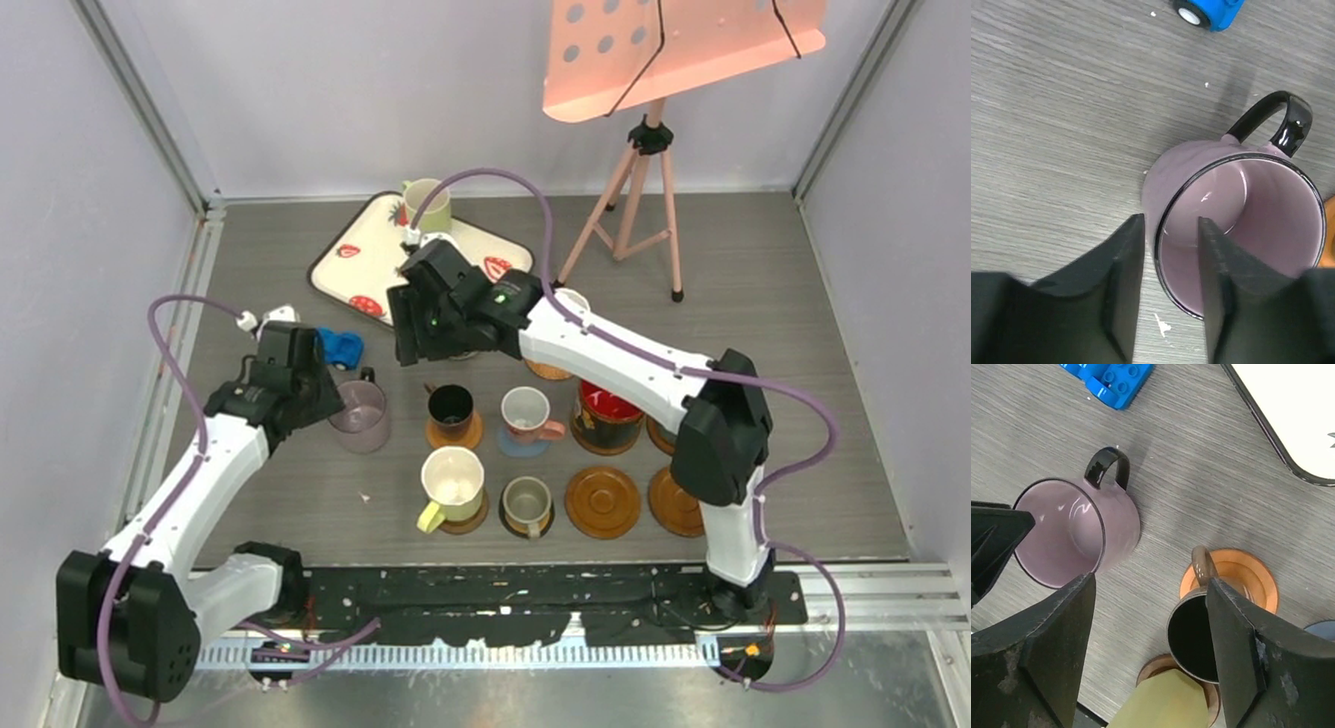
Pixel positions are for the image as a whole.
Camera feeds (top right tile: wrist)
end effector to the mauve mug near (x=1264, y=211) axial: 4 centimeters
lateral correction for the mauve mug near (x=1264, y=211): right
